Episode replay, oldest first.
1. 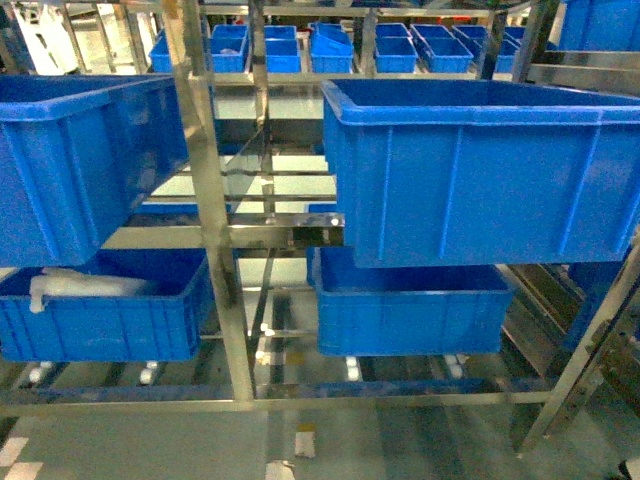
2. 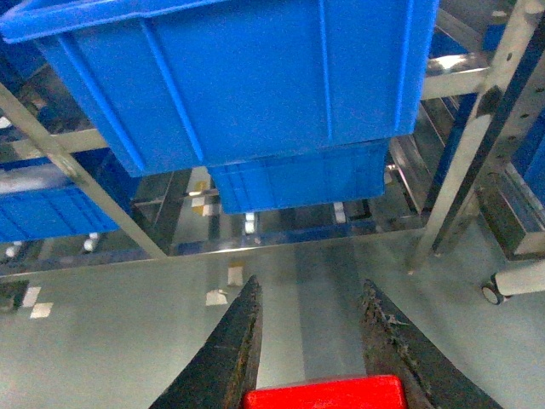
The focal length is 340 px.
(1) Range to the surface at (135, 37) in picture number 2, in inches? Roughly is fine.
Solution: 11 inches.
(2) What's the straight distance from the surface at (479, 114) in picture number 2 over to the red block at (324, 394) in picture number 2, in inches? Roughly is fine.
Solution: 24 inches.
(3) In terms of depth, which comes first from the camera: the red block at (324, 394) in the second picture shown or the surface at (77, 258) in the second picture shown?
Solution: The red block at (324, 394) in the second picture shown.
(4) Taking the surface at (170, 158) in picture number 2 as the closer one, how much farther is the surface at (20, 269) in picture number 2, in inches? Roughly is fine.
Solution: 21 inches.
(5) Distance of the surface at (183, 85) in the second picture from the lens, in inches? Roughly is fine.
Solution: 12 inches.
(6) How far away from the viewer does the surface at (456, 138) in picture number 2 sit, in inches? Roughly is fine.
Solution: 25 inches.
